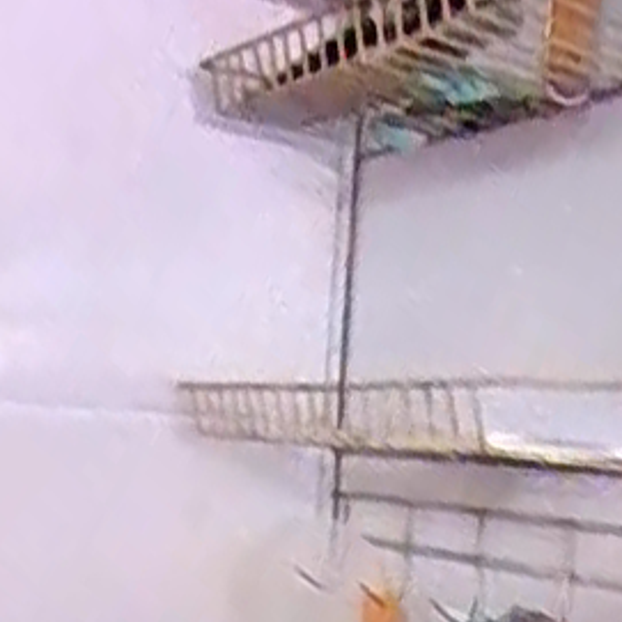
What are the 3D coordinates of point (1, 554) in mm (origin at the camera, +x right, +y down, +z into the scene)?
(-243, 192, 1125)

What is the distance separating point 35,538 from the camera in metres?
1.117

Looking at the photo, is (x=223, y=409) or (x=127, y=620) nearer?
(x=223, y=409)

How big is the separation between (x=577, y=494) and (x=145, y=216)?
0.397 m

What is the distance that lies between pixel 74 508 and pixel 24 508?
4.3 cm

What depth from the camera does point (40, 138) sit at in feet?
3.307

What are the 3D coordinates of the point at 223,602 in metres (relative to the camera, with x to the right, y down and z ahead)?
(-0.066, 0.218, 1.049)

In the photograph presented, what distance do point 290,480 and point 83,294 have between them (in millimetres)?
190

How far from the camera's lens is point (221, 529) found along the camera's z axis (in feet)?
3.404

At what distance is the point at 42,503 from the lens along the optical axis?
3.641ft

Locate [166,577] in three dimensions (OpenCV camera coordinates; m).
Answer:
(-0.110, 0.202, 1.073)

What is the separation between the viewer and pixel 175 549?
1.065 m

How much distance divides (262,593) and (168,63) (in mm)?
385

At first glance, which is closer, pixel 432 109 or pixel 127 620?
pixel 432 109

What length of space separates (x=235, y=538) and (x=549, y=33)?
44.2 cm

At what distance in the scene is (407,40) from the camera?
821 mm

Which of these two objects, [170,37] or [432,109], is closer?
[432,109]

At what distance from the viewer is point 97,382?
0.984m

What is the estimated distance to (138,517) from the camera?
3.528ft

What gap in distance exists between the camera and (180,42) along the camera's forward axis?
1066mm

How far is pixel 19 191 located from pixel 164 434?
0.649ft
